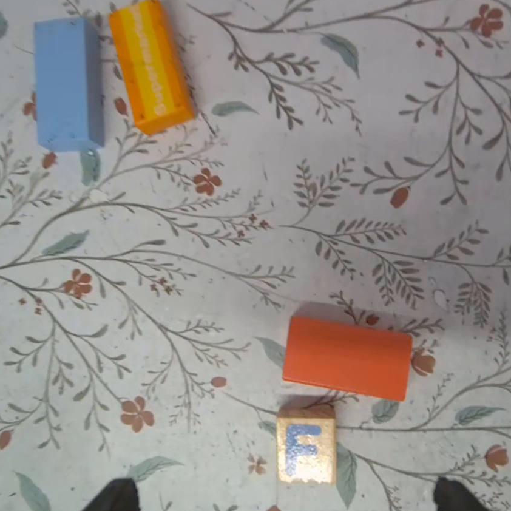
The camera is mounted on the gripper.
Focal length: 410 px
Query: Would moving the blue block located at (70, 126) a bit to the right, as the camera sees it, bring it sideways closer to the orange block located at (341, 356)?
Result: yes
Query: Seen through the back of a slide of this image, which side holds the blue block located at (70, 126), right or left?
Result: right
